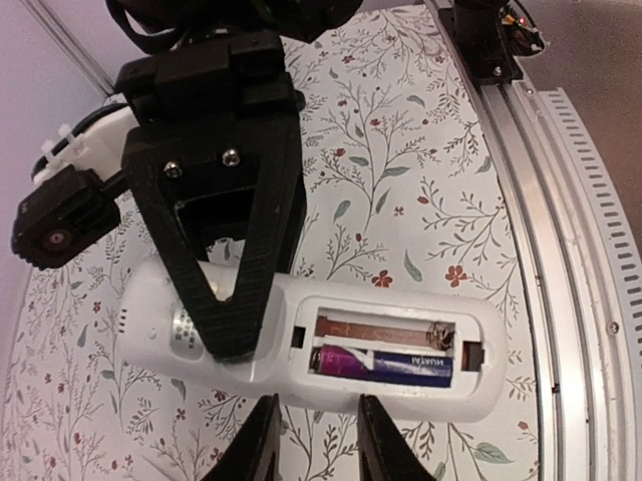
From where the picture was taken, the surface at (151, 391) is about 0.297m away.
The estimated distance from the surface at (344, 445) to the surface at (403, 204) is 0.217m.
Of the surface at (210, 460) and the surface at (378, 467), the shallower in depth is the surface at (378, 467).
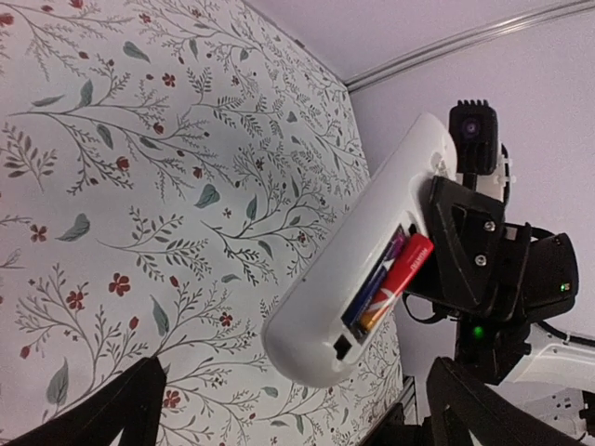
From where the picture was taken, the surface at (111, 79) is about 0.223m away.
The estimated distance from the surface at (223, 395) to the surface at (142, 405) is 0.191m.
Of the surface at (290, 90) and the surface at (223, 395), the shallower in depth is the surface at (223, 395).
